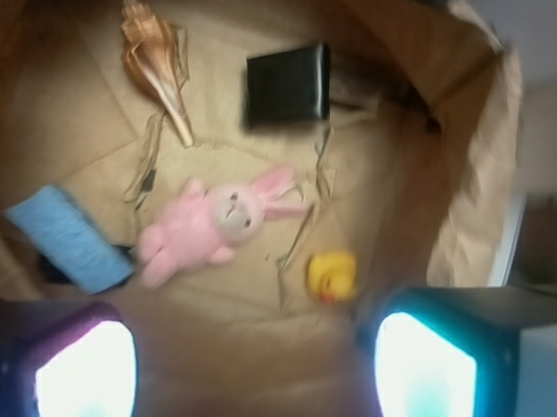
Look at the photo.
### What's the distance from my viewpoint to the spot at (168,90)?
The depth is 18.8 cm.

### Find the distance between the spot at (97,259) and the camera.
17.6 cm, roughly.

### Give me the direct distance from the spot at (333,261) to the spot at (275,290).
Around 4.3 cm, point to point.

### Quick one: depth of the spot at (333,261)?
Approximately 21.8 cm.

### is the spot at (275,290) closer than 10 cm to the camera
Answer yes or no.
no

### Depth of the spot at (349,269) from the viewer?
Somewhere near 21.9 cm.

